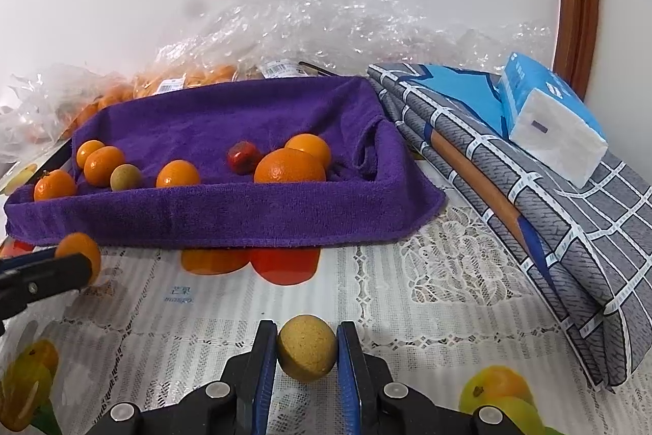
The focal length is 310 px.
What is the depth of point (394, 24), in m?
0.342
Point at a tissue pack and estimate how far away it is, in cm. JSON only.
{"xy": [550, 128], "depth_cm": 17.8}
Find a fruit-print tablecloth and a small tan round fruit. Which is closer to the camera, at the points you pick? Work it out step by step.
Fruit-print tablecloth: at (427, 312), depth ≈ 14.4 cm
Small tan round fruit: at (307, 348), depth ≈ 10.7 cm
Compare the depths: 10.7 < 14.4
Closer to the camera: small tan round fruit
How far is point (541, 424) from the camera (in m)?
0.094
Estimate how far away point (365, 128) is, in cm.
20.6
